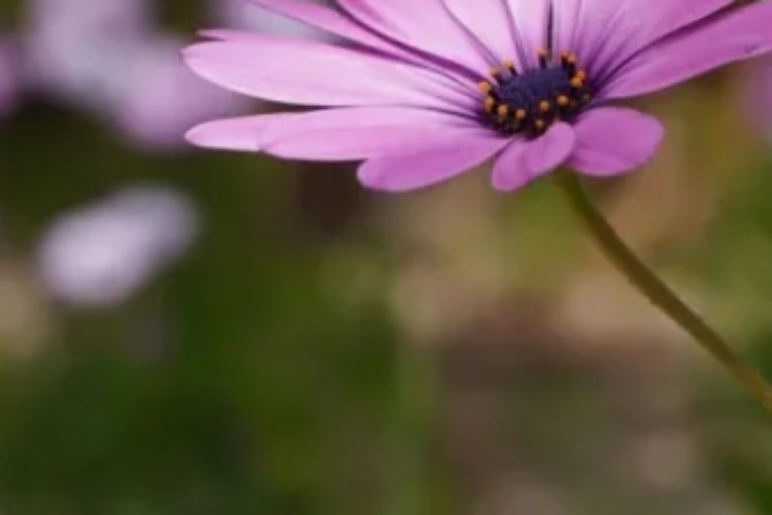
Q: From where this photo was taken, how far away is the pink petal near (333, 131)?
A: about 9.1 inches
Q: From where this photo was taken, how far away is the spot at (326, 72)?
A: about 9.5 inches
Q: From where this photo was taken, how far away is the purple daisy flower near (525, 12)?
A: about 10.1 inches
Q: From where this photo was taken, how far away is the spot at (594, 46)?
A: about 9.8 inches
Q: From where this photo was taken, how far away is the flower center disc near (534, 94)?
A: about 9.8 inches
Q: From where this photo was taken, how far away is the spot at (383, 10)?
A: about 9.9 inches
